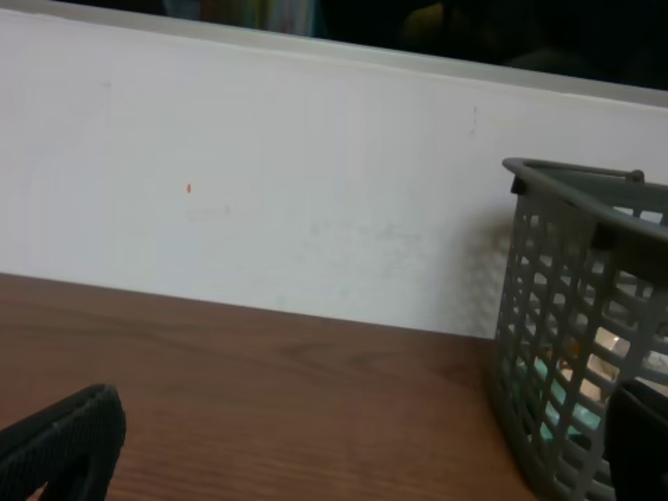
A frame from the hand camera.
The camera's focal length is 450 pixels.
Q: Quick check: how far is the spot at (102, 249) from the white wall located at (237, 181)? Answer in cm.
A: 23.1 centimetres
Q: What is the distance between the camera and the white wall located at (237, 181)? Answer in cm.
A: 61.8 centimetres
Q: How far does the camera sit from the spot at (121, 233)? Answer in cm.
A: 65.1 centimetres
Q: What's the camera depth reading for the spot at (273, 120)? Answer in cm.
A: 58.9 centimetres
